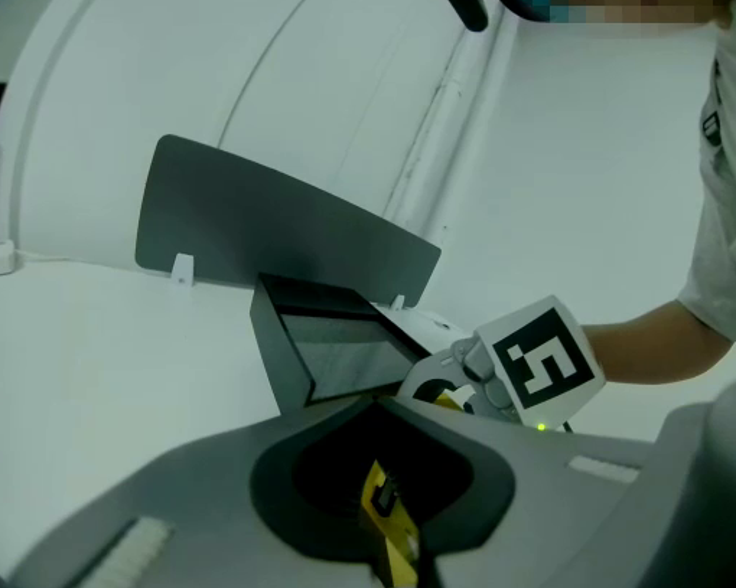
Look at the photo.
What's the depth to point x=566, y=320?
10.8 cm
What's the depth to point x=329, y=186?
55.5 cm
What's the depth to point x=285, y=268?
46.1 cm
